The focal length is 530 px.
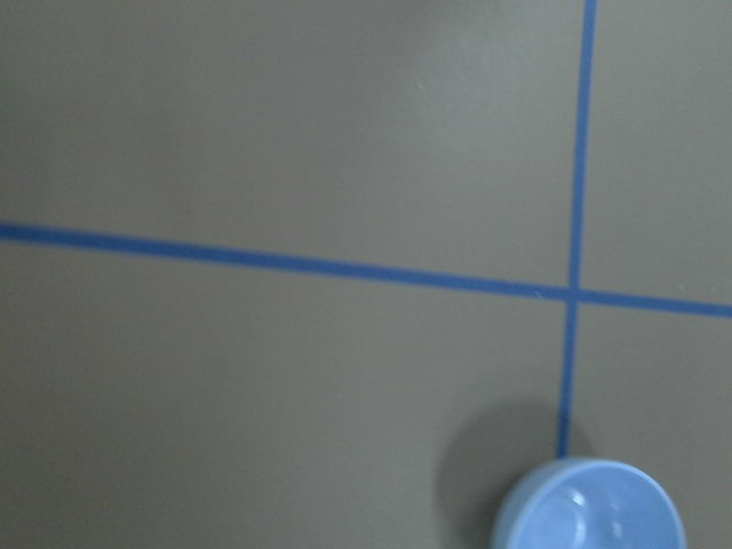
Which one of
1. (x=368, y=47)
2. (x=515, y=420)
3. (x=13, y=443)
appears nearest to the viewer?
(x=13, y=443)

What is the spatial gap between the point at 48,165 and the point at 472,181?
270mm

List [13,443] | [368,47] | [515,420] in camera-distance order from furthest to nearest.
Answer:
[515,420] > [368,47] > [13,443]

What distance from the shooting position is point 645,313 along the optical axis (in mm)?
415

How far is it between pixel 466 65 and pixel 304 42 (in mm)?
114

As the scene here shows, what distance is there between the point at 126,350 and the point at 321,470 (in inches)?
5.81

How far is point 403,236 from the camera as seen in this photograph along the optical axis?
0.365 metres

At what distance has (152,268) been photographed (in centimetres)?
32.6

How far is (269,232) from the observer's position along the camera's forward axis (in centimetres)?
34.3

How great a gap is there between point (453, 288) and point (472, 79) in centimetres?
14.9

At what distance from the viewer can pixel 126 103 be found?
321mm

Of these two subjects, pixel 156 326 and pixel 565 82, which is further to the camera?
pixel 565 82

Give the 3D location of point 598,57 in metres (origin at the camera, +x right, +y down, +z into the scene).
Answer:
(0.176, -0.166, 0.400)

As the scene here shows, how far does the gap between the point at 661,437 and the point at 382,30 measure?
37.5 cm

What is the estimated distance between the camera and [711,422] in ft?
1.421

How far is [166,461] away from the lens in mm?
331

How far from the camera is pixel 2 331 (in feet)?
1.007

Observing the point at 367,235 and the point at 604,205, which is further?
the point at 604,205

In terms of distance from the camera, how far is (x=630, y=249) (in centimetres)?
41.1

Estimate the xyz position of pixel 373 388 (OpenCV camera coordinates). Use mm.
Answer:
(5, 76, 362)

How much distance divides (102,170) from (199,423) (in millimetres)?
166

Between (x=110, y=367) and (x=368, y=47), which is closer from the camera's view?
(x=110, y=367)

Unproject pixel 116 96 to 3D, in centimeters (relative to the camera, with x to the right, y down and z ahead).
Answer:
(-15.0, -10.8, 31.9)
